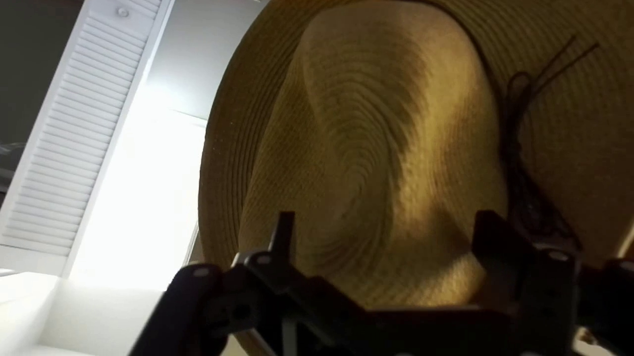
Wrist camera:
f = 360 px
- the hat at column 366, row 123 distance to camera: 16 centimetres
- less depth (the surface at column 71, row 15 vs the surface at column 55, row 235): the surface at column 55, row 235
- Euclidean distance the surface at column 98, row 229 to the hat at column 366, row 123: 203 centimetres
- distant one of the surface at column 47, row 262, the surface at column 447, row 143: the surface at column 47, row 262
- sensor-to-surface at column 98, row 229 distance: 182 centimetres
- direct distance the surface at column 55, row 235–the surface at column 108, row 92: 64 centimetres
